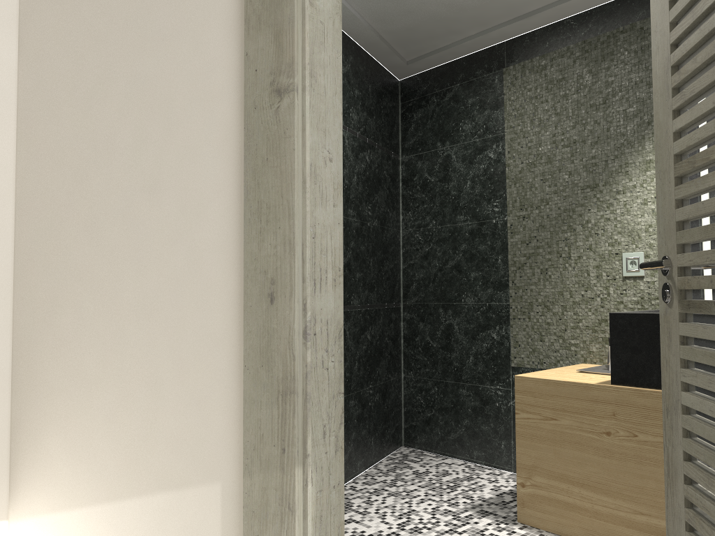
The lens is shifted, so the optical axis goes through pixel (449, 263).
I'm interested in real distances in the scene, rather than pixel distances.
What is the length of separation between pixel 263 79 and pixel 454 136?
10.0 ft

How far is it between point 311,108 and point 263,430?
687mm

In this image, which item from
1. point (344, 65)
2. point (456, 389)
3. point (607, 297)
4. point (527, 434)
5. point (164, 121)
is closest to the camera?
point (164, 121)

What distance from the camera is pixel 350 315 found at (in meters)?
3.81

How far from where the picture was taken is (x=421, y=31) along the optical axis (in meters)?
3.92

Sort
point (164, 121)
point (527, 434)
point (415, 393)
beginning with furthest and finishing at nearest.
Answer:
point (415, 393), point (527, 434), point (164, 121)

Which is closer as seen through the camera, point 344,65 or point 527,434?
point 527,434

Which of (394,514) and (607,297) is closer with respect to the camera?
(394,514)

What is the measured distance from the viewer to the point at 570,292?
3609 millimetres

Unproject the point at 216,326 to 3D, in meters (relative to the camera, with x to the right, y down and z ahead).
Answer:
(-0.53, 0.14, 1.38)

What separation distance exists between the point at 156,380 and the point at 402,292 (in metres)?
3.20

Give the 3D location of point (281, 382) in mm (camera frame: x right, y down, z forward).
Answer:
(-350, 249, 1271)

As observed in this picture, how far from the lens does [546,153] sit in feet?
12.3

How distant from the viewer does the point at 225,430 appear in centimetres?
136

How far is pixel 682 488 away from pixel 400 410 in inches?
119

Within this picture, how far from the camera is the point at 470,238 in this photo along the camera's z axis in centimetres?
418

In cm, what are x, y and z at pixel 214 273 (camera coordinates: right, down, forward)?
(-54, 2, 139)

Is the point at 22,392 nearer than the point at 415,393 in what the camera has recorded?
Yes

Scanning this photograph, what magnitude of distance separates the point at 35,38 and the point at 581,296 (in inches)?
110

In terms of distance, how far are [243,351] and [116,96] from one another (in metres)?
0.78

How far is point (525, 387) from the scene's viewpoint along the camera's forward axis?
3.03 meters

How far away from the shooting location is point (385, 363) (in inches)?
170

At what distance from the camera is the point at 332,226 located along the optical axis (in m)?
1.33
